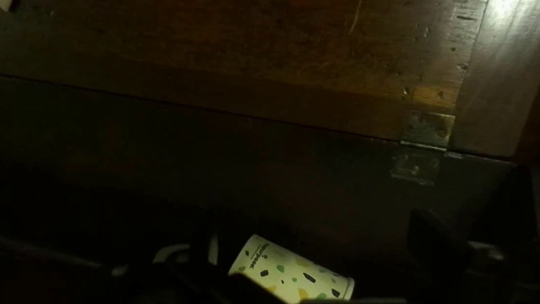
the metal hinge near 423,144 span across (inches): 1.6
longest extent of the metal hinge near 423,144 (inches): 2.6
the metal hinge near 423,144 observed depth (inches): 13.4
